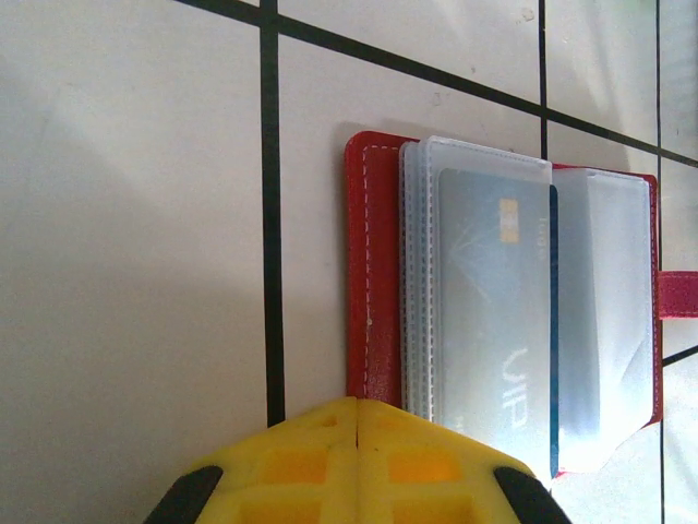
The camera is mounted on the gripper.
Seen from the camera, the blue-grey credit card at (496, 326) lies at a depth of 10.6 cm.
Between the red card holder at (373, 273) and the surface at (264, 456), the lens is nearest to the surface at (264, 456).
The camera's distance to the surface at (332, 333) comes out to 9.5 cm.
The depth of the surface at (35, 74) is 6.4 cm.
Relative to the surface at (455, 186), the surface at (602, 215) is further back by 3.9 cm.
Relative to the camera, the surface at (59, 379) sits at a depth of 6.6 cm.
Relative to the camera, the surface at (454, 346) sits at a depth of 9.7 cm.
